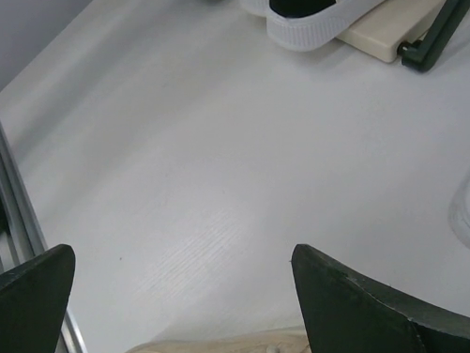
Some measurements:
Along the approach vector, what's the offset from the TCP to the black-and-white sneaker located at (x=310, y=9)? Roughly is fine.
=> 30 cm.
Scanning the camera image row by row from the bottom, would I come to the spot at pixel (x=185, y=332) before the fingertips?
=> Yes.
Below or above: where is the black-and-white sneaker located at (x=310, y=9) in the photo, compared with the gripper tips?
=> Above.
